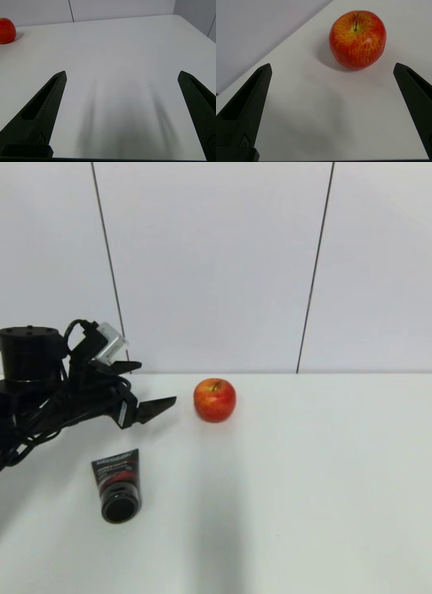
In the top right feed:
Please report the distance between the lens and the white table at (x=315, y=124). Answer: 22.0 centimeters
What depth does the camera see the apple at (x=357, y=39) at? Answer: 20.3 centimeters
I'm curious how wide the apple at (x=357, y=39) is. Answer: 7.6 centimeters
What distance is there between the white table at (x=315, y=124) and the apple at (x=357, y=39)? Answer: 12.5 centimeters
